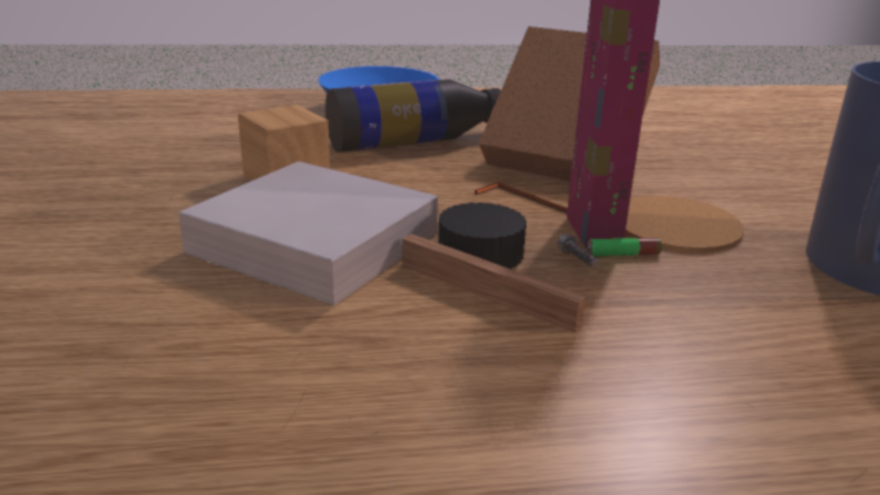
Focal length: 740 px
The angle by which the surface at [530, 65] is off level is 40°.
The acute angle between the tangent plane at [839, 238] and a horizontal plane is 89°.
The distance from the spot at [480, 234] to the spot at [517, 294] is 5.1 cm.
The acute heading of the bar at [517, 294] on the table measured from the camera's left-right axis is 37°.
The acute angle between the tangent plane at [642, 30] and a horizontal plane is 90°.
